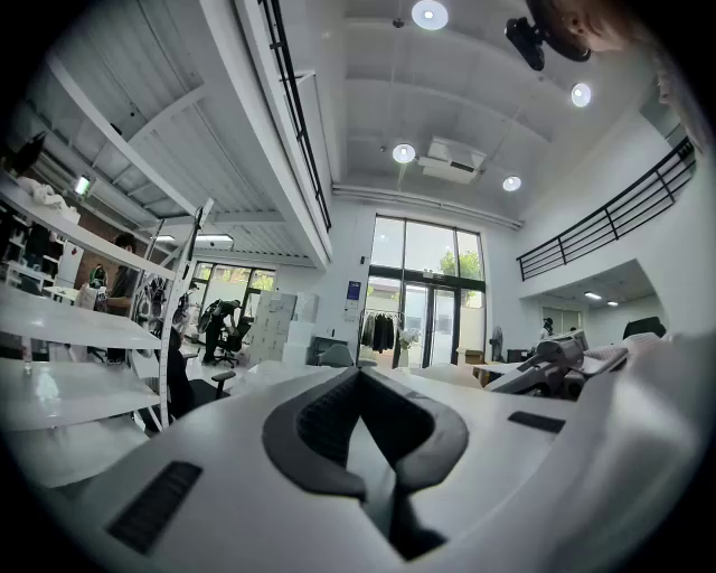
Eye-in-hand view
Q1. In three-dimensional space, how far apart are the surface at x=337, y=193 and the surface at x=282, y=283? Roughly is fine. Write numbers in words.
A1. three hundred three centimetres

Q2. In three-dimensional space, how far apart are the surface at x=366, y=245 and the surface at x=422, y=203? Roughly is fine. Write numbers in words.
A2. two hundred eleven centimetres

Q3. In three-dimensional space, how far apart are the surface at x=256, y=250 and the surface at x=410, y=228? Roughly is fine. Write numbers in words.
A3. four hundred forty-five centimetres

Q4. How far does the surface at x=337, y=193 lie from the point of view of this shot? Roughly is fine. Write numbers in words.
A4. four hundred sixty-one centimetres

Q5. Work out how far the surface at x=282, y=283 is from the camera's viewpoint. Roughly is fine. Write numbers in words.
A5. four hundred eighteen centimetres

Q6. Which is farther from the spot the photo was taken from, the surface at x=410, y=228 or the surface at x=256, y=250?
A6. the surface at x=410, y=228

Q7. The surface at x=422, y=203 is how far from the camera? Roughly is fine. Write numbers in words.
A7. four hundred forty-six centimetres

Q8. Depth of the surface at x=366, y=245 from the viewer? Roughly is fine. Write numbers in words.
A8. four hundred forty-seven centimetres

